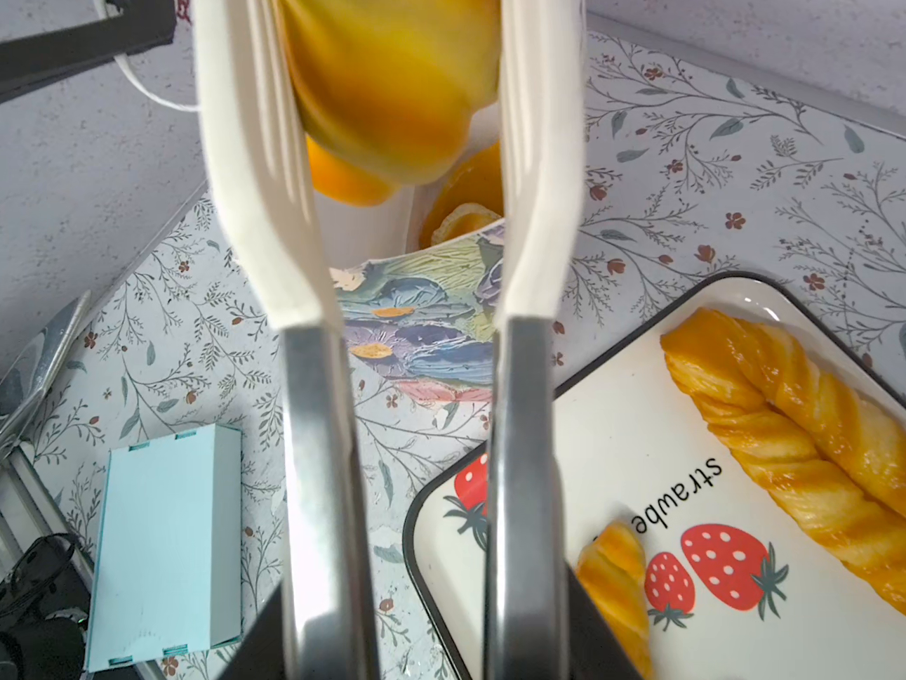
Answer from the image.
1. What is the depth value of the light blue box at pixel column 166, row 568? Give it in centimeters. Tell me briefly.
36.2 centimetres.
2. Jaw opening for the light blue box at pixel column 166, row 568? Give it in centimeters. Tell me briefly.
Approximately 11.2 centimetres.
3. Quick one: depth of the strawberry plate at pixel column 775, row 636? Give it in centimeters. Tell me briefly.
Estimated at 30.3 centimetres.
